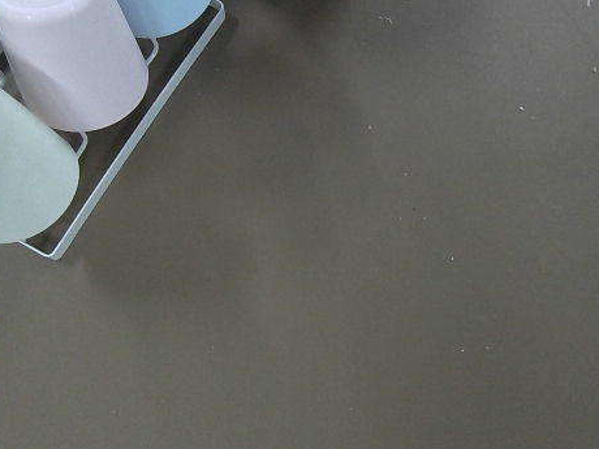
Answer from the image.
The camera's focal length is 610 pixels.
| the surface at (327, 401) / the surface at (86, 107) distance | 24.3 centimeters |
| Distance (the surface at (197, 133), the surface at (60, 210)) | 13.1 centimeters |
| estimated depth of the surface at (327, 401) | 41.2 centimeters |
